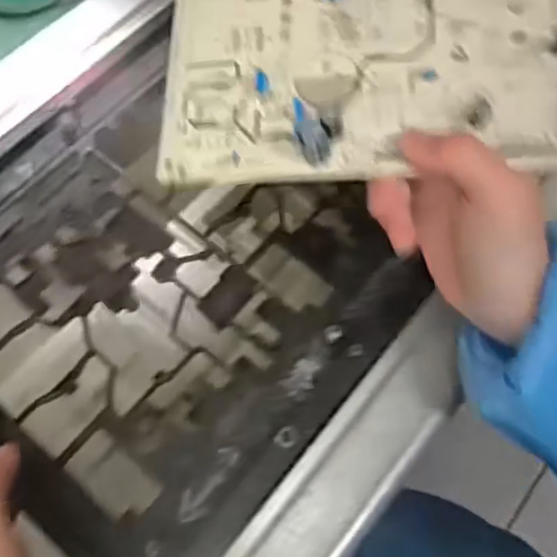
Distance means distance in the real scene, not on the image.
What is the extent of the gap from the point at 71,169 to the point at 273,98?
0.577 feet

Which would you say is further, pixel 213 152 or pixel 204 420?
pixel 204 420

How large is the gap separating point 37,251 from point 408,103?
238mm

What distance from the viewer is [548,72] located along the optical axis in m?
0.289

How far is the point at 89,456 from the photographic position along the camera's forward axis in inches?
17.82

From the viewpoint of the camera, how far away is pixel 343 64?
308 millimetres

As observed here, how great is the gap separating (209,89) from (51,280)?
0.514ft

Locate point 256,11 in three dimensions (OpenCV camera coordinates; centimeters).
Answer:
(-1.1, -13.3, 32.5)

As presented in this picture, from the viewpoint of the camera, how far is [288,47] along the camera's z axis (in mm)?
317

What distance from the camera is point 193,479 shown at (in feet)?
1.161

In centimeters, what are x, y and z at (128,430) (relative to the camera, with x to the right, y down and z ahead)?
(-8.0, 8.0, 36.3)

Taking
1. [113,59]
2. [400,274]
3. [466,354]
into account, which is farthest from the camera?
[113,59]

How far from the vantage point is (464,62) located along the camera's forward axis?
299 millimetres

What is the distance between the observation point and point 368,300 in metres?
0.395

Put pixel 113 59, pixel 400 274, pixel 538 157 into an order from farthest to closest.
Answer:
pixel 113 59 > pixel 400 274 > pixel 538 157

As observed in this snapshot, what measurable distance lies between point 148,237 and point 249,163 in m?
0.124

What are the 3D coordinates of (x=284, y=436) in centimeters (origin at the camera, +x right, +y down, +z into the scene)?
(0.3, 8.0, 35.2)

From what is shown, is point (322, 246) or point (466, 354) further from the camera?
point (322, 246)

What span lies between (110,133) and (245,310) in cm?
15.6

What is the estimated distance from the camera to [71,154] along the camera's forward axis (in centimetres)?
43.0

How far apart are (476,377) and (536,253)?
0.072 m

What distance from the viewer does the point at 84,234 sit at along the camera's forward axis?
0.409 meters

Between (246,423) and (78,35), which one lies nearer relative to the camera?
(246,423)
